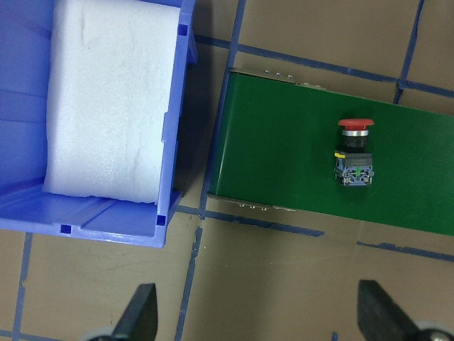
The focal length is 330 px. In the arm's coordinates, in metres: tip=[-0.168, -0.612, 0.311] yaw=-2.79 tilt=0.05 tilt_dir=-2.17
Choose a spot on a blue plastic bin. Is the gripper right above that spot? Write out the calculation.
Blue plastic bin: at (29, 209)
Spot straight below the gripper: (231, 202)
Offset right in the image ≈ -0.230 m
Offset up in the image ≈ 0.003 m
Image right, in the arm's axes = (cos(yaw), sin(yaw)) = (cos(-2.79), sin(-2.79)) = (-0.939, -0.344)
Image up, in the arm's axes = (-sin(yaw), cos(yaw)) = (0.344, -0.939)
Move = offset right · image right + offset up · image up = -0.230 · (-0.939, -0.344) + 0.003 · (0.344, -0.939) = (0.217, 0.076) m
Goal = tip + move = (-0.168, -0.612) + (0.217, 0.076) = (0.049, -0.536) m
Distance to move = √(0.217² + 0.076²) = 0.230 m
Lined up (within 0.02 m)? 0.230 ≥ 0.02, so no
